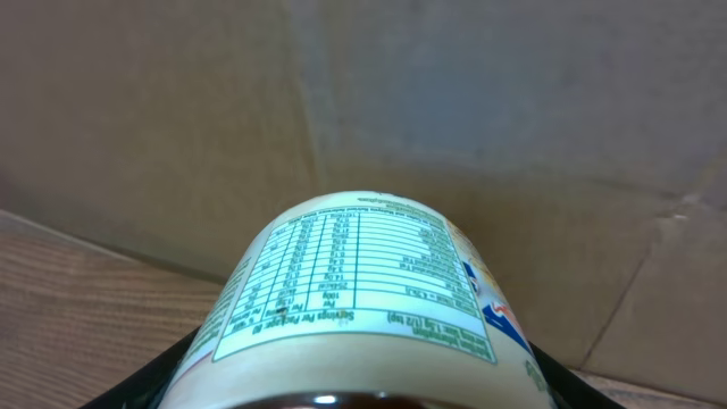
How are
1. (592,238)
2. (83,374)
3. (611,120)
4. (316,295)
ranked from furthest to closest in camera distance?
1. (83,374)
2. (592,238)
3. (611,120)
4. (316,295)

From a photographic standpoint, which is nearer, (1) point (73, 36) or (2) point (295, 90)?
(2) point (295, 90)

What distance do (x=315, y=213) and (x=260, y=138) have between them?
10.6 cm

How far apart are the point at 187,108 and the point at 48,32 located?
3.23 inches

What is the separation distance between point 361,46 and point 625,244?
0.138 meters

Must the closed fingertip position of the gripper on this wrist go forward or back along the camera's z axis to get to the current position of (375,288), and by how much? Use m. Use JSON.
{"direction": "back", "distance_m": 0.028}

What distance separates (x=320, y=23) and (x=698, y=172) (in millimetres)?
144

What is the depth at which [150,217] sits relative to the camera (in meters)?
0.284

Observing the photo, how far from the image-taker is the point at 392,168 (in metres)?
0.170

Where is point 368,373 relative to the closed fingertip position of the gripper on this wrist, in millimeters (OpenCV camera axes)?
(1, -10, -42)

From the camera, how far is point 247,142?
19.1 centimetres

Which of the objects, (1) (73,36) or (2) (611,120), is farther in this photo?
(1) (73,36)

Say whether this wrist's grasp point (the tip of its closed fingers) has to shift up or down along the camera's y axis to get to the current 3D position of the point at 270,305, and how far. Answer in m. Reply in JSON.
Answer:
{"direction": "up", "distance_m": 0.016}

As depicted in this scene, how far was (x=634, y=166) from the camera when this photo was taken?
0.437 ft

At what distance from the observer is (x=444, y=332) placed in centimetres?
6.1

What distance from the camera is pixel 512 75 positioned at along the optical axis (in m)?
0.126

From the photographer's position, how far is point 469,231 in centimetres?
17.8

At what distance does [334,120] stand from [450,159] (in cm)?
5.3

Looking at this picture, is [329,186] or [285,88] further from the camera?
[329,186]

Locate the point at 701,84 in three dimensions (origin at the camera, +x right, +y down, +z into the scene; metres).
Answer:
(0.103, -0.036, 0.111)

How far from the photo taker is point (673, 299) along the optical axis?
16.7 centimetres

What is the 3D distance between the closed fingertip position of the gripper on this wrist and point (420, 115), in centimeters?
9.1

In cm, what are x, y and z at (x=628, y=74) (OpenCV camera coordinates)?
(8.5, -4.0, 11.5)

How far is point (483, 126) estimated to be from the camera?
142 millimetres

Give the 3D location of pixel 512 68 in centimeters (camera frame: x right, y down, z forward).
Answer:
(5.2, -4.6, 12.5)

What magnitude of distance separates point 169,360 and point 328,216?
0.145 feet

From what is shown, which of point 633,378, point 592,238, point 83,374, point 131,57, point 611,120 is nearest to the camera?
point 611,120
